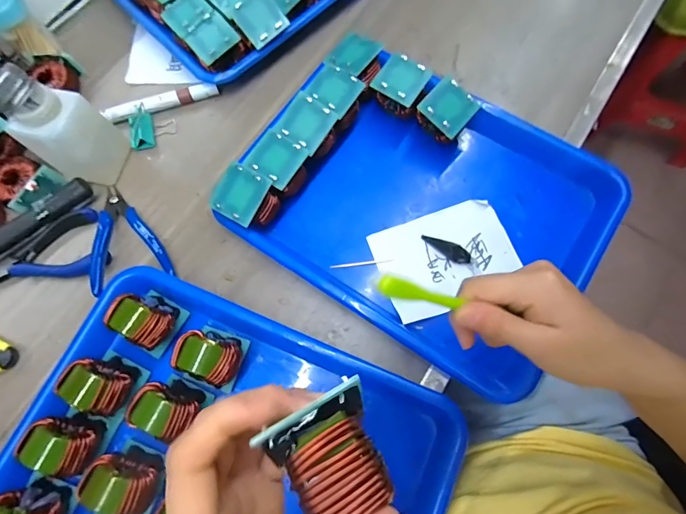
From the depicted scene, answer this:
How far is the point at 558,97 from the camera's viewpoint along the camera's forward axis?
419mm

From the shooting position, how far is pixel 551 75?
433 millimetres

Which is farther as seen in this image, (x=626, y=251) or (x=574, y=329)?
(x=626, y=251)

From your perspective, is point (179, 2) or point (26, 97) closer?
point (26, 97)

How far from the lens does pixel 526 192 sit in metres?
0.374

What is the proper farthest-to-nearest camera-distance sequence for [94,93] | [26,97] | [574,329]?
[94,93]
[26,97]
[574,329]

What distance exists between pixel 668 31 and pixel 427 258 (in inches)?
47.06

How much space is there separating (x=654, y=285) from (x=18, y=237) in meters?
1.727

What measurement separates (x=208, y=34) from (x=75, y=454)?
0.397 meters

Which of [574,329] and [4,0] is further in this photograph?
[4,0]

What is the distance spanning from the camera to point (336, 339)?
0.348m

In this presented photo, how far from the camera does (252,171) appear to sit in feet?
1.120

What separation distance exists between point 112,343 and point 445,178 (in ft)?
1.156

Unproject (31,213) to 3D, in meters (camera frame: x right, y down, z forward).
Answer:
(-0.302, -0.042, 0.387)

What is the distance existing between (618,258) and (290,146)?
1.460 meters

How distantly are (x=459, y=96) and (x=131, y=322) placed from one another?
13.90 inches

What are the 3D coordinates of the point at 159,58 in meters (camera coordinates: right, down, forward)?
(-0.213, -0.230, 0.459)

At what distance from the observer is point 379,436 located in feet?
1.006

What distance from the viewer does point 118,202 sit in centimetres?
40.1

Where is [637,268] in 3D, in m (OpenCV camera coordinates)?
(1.067, 0.042, 1.326)

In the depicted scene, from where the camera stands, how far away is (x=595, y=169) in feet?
1.169

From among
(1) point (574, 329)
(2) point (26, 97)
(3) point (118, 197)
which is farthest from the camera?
(3) point (118, 197)

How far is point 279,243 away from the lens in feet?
1.200
